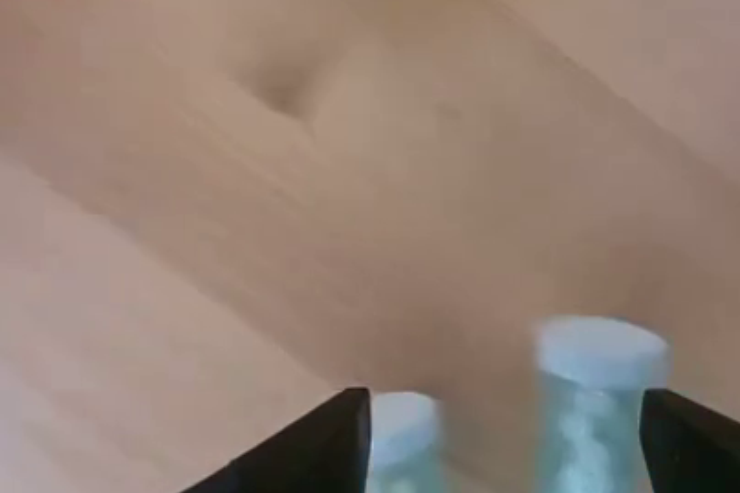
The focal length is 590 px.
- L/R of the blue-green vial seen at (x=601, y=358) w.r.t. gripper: right
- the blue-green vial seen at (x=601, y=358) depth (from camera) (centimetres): 13.8
